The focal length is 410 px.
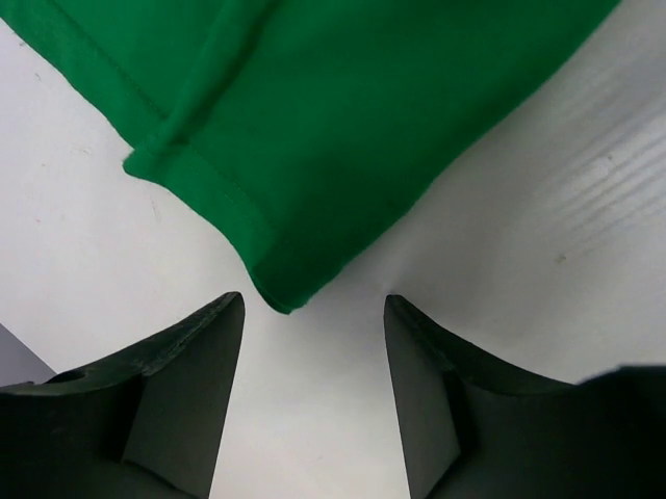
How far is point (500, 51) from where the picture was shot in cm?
9.7

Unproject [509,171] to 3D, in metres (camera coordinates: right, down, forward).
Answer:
(0.052, -0.025, 0.117)

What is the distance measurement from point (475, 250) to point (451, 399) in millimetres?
70

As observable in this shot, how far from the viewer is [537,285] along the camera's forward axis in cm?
12.9

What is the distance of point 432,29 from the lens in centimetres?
10.0

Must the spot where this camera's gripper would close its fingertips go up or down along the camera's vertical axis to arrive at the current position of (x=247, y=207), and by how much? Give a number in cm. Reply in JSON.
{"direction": "up", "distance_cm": 3.5}

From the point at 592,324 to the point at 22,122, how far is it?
244 millimetres

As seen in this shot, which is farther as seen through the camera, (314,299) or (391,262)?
(314,299)

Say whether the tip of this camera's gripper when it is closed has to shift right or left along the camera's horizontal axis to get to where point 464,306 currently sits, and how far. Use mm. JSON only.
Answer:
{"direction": "right", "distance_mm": 53}

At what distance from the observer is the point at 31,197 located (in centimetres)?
20.4

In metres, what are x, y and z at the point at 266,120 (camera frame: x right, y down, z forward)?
(-0.020, -0.043, 0.129)

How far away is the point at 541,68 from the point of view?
96 mm

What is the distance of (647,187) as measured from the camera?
0.348 ft

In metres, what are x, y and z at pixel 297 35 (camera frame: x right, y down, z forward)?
(-0.009, -0.061, 0.112)

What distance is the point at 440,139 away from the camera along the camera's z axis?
0.11 meters

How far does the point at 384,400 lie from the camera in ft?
0.59

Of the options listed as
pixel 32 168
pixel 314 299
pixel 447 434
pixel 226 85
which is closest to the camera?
pixel 447 434

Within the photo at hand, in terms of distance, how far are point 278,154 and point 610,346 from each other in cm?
12.4

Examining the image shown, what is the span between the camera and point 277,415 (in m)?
0.21

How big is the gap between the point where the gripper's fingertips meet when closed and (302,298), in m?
0.005

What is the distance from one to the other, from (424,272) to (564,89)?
68 millimetres

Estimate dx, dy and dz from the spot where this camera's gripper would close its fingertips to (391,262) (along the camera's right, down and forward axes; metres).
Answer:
(0.028, -0.015, -0.004)

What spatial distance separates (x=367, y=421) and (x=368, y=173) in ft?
0.40

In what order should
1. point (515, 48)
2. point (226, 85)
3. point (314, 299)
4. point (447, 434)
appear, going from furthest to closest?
point (314, 299), point (226, 85), point (515, 48), point (447, 434)

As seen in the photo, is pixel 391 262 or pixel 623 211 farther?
pixel 391 262

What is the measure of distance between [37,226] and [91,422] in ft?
0.66

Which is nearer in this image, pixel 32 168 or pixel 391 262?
pixel 391 262
